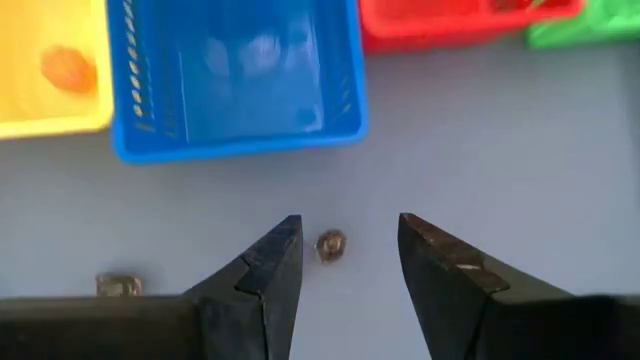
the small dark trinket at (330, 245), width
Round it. approx. 2 cm
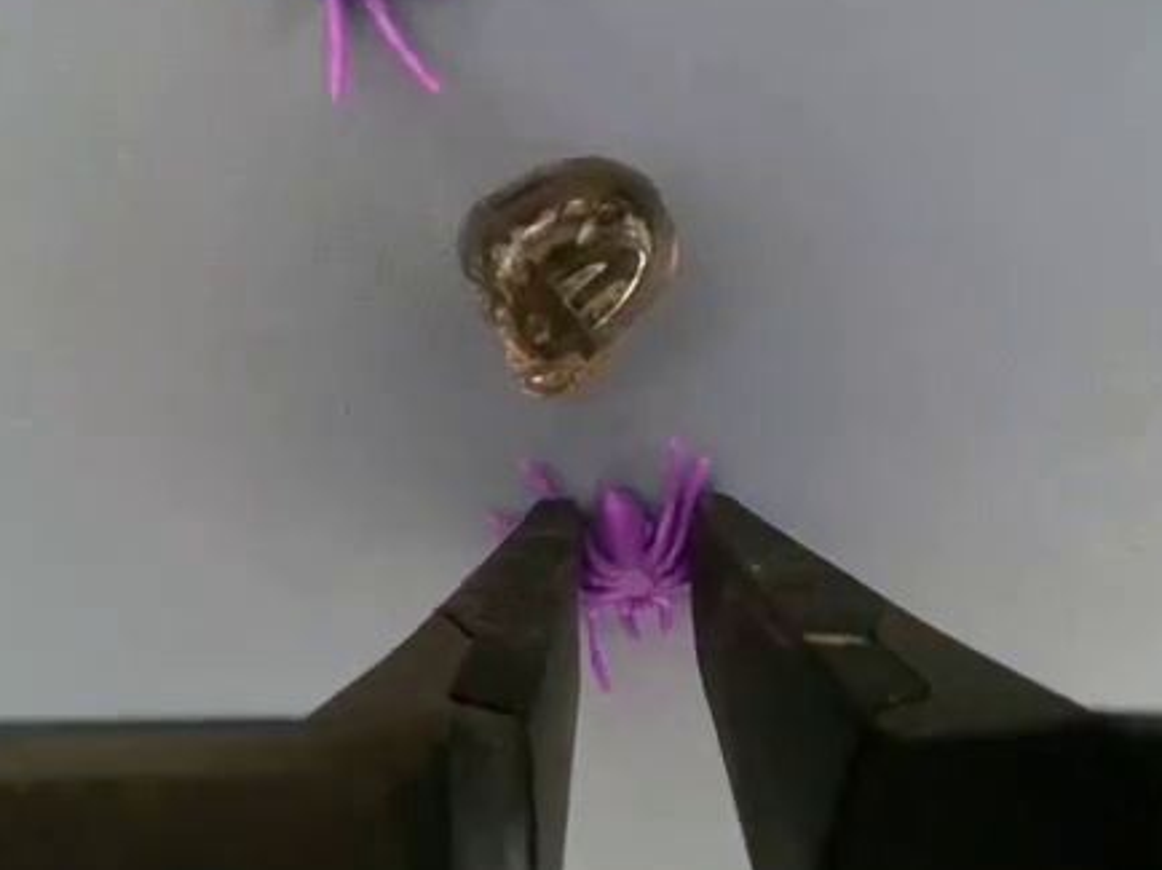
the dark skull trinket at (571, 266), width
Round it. approx. 2 cm
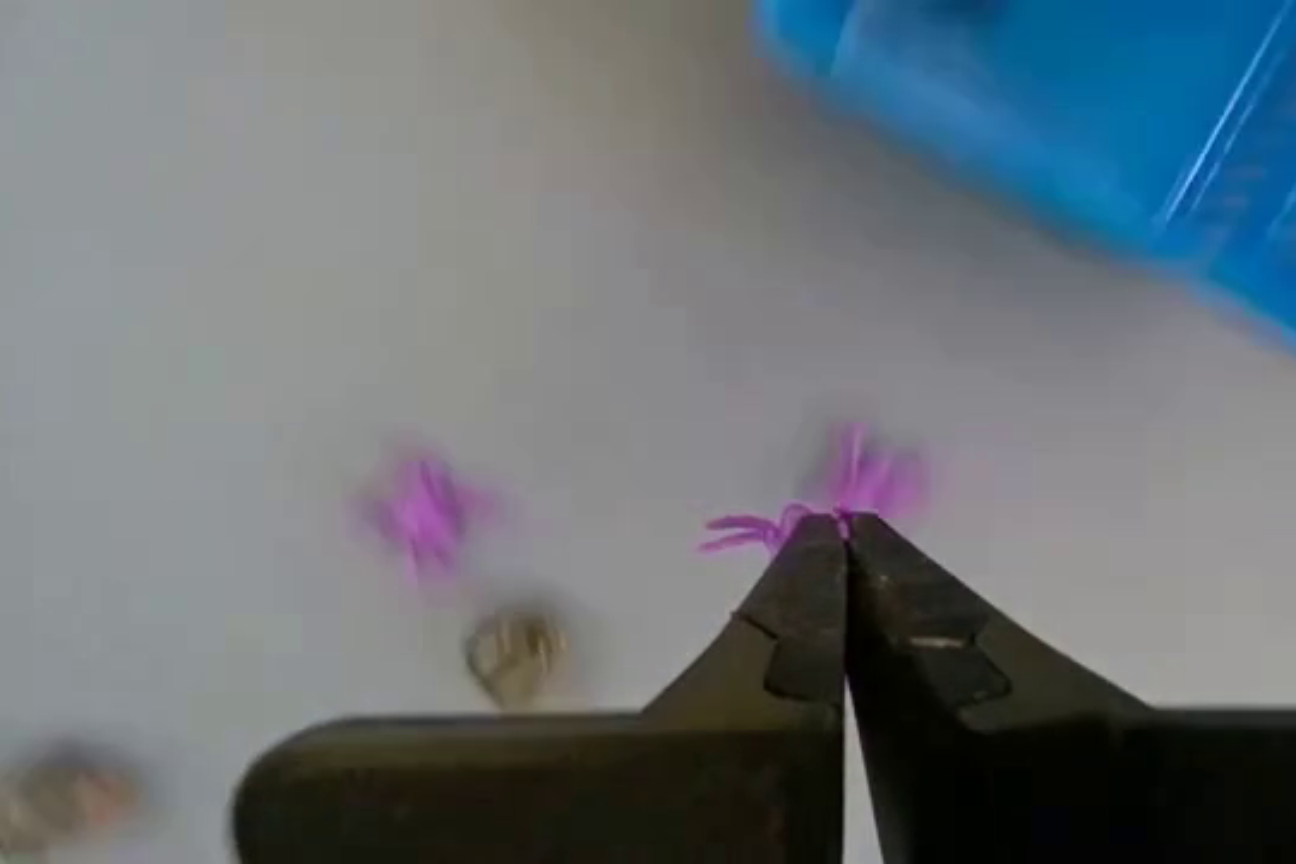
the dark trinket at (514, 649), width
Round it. approx. 2 cm
